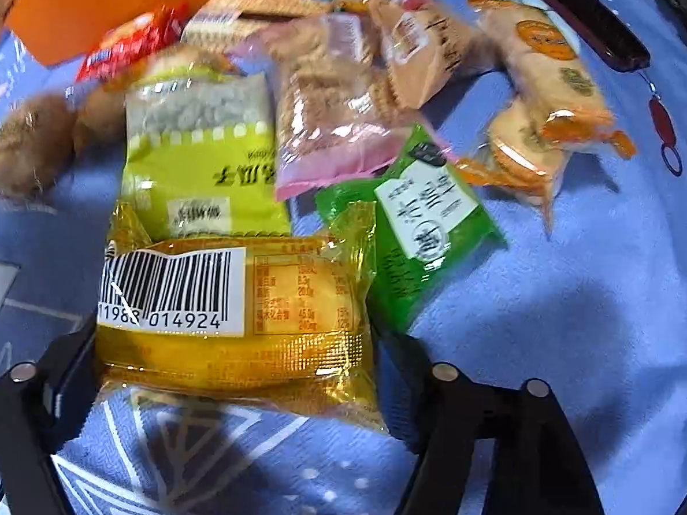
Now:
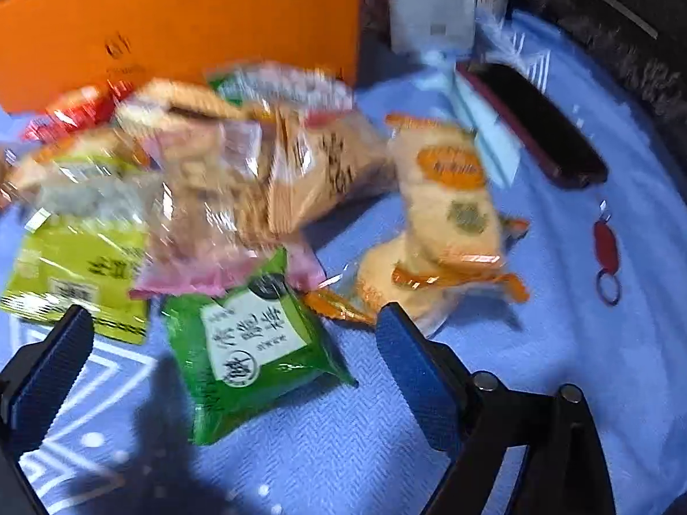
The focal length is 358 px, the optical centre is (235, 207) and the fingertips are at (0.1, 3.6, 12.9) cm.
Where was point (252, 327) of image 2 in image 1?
[431, 195]
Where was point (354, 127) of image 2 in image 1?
[443, 10]
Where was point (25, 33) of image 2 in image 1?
out of view
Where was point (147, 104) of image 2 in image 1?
[216, 16]
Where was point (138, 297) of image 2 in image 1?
[283, 196]
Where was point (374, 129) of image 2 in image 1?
[460, 11]
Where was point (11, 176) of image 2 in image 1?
[80, 116]
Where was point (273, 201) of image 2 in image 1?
[397, 79]
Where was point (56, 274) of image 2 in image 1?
[174, 196]
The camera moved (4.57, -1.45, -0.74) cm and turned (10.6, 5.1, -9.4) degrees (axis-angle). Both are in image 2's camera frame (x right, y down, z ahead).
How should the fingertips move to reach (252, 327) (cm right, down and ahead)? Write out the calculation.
In image 1: (431, 195)
Lens distortion: too large to triangulate
Depth by eye ~ 11.2 cm
Right of the camera = (x - centre x) * depth / focal length = (252 - 235) * 11.2 / 358 = 0.5 cm
Down from the camera = (y - centre y) * depth / focal length = (327 - 207) * 11.2 / 358 = 3.8 cm
Offset = (right, down, depth) - fingertips = (0.5, 3.8, 11.2) - (0.1, 3.6, 12.9) = (0.4, 0.2, -1.7) cm
If I closed now, would that point be between the fingertips? yes
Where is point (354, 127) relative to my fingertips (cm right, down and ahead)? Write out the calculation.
In image 1: (443, 10)
Lens distortion: too large to triangulate
Depth by eye ~ 16.7 cm
Right of the camera ~ 5.9 cm
Down from the camera ~ -3.9 cm
Offset = (right, down, depth) - fingertips = (5.9, -3.9, 16.7) - (0.1, 3.6, 12.9) = (5.8, -7.5, 3.8) cm
If I closed now, would that point be between the fingertips? no
